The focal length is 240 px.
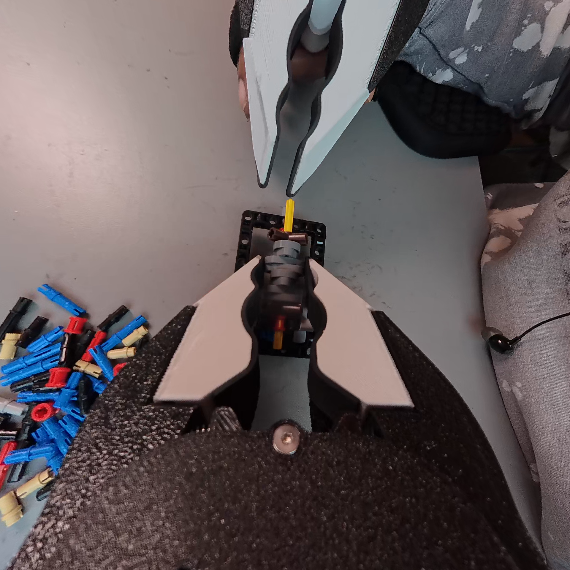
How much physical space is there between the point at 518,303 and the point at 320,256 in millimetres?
159

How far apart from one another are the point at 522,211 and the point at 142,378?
14.42 inches

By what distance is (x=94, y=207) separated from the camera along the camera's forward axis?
14.5 cm

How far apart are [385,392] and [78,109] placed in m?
0.236

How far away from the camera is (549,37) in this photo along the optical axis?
0.204 metres

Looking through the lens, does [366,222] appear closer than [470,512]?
No

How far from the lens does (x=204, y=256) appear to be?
15.6 cm

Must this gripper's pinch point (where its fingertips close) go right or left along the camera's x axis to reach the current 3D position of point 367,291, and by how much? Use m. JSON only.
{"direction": "right", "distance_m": 0.063}

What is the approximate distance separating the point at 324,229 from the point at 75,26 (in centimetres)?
22.9

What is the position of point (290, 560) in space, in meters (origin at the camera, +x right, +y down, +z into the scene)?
(0.001, 0.043, 0.037)

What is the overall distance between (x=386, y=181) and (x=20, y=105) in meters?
0.264

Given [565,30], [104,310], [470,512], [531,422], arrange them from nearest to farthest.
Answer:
[470,512]
[104,310]
[531,422]
[565,30]

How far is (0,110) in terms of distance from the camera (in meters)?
0.144

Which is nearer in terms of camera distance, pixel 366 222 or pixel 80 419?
pixel 80 419

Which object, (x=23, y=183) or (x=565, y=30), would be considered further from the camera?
(x=565, y=30)

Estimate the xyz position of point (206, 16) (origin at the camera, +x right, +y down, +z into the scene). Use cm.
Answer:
(-6.8, -23.1, 20.6)

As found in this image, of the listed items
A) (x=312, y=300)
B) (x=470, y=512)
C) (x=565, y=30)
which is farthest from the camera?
(x=565, y=30)

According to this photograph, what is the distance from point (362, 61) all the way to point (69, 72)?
0.627 feet

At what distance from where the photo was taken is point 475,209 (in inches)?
9.39

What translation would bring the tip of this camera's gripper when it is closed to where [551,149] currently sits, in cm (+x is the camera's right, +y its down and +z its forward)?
(119.2, -59.1, 91.7)

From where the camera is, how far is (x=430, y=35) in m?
0.199

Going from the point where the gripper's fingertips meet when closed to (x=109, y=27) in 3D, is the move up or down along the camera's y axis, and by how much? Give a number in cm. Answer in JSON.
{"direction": "up", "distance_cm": 17.7}

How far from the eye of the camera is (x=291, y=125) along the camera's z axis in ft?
0.663

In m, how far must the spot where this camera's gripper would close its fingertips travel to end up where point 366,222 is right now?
0.090

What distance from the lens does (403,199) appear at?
0.709ft

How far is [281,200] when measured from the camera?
0.597 ft

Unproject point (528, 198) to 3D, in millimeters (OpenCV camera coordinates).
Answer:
(295, -105, 290)
